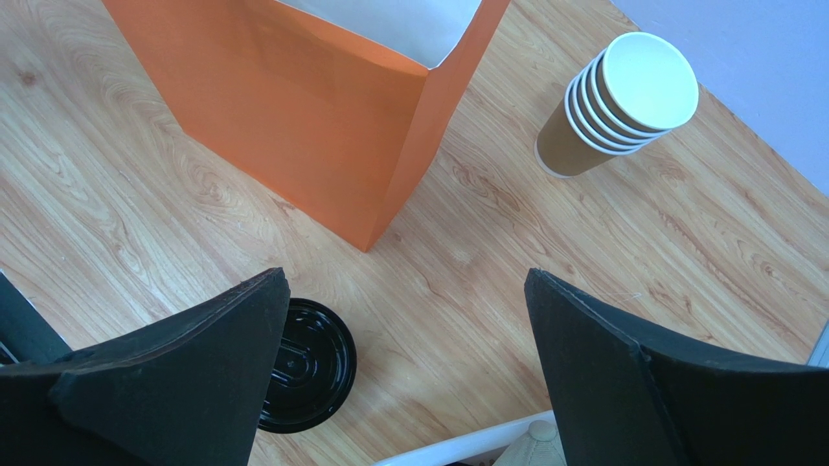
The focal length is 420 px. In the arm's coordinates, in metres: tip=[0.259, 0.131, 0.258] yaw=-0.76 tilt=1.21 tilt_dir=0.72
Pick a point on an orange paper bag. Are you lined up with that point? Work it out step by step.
Orange paper bag: at (312, 86)
Spot straight below the gripper: (352, 334)
Error right in the image: about -0.040 m
Error up in the image: about 0.090 m
Image right, in the arm's axes = (cos(yaw), sin(yaw)) = (cos(-0.76), sin(-0.76)) = (0.725, -0.689)
Image up, in the arm's axes = (-sin(yaw), cos(yaw)) = (0.689, 0.725)
Move = error right * image right + error up * image up = -0.040 * (0.725, -0.689) + 0.090 * (0.689, 0.725) = (0.033, 0.093) m
New position = tip + move = (0.259, 0.131) + (0.033, 0.093) = (0.292, 0.224) m
Length of the move = sqrt(0.033^2 + 0.093^2) = 0.099 m
Lined up (within 0.02 m)? 0.099 >= 0.02, so no
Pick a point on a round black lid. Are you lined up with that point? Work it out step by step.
Round black lid: at (315, 366)
Spot straight below the gripper: (352, 334)
Error right in the image: about -0.031 m
Error up in the image: about -0.028 m
Image right, in the arm's axes = (cos(yaw), sin(yaw)) = (cos(-0.76), sin(-0.76)) = (0.725, -0.689)
Image up, in the arm's axes = (-sin(yaw), cos(yaw)) = (0.689, 0.725)
Move = error right * image right + error up * image up = -0.031 * (0.725, -0.689) + (-0.028) * (0.689, 0.725) = (-0.042, 0.001) m
New position = tip + move = (0.259, 0.131) + (-0.042, 0.001) = (0.217, 0.132) m
Length of the move = sqrt((-0.042)^2 + 0.001^2) = 0.042 m
Lined up (within 0.02 m)? 0.042 >= 0.02, so no
